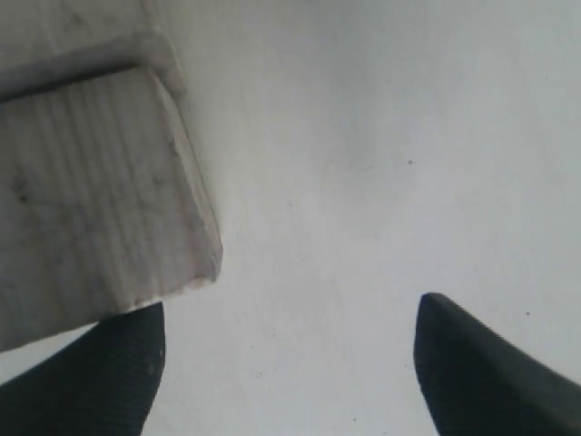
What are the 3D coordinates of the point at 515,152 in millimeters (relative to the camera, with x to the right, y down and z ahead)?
(77, -17, 154)

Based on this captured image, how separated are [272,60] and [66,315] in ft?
0.31

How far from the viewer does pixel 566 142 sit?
157mm

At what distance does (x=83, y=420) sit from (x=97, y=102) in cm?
5.8

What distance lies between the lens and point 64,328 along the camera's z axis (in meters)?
0.09

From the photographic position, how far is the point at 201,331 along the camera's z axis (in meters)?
0.14

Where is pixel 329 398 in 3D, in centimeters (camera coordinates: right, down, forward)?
(1.3, 6.6, 15.1)

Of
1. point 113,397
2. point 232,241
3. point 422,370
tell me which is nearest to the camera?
point 113,397

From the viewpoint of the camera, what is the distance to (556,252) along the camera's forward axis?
158 mm

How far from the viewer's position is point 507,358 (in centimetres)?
8.5

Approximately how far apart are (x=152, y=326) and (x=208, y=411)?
56mm

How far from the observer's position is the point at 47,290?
90 mm

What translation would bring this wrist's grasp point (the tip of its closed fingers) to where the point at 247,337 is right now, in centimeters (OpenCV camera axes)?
(-1.3, 1.3, 2.6)

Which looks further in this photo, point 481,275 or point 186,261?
point 481,275

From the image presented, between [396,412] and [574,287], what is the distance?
0.08 metres

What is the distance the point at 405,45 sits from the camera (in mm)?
147

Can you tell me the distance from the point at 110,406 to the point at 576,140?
16.4cm

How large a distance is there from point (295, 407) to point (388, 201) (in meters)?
0.07

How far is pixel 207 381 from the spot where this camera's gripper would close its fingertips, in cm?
4.5

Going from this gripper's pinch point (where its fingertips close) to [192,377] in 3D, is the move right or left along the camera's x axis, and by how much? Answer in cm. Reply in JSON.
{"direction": "left", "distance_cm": 3.1}

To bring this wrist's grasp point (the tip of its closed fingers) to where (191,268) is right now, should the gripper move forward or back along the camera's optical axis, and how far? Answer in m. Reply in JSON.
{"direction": "back", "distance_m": 0.025}

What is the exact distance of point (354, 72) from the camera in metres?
0.15

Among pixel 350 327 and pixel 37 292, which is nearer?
pixel 37 292

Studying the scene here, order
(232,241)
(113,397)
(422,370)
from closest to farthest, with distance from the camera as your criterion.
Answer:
(113,397) → (422,370) → (232,241)

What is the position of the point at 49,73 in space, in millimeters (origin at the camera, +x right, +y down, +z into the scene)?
(-44, -24, 84)

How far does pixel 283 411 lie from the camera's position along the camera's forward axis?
0.15 meters

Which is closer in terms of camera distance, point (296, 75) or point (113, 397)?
point (113, 397)
